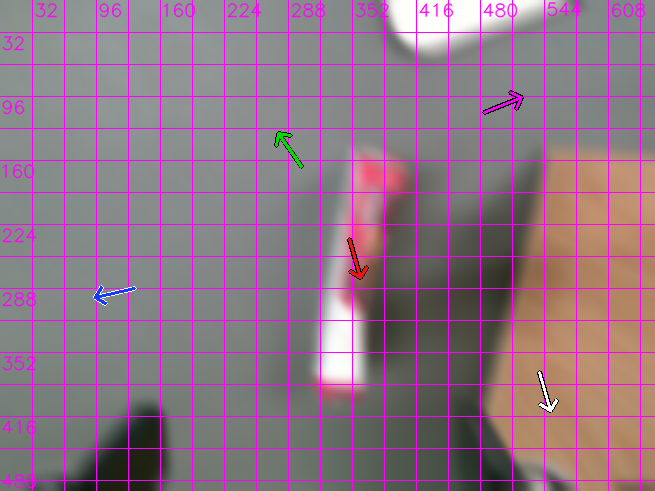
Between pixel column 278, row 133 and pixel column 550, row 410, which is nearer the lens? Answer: pixel column 550, row 410
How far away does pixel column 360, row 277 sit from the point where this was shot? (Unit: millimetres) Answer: ~399 mm
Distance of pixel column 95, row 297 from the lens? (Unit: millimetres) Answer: ~511 mm
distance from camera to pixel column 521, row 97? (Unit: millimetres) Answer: ~475 mm
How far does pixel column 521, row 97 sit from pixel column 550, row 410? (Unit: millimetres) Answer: ~288 mm
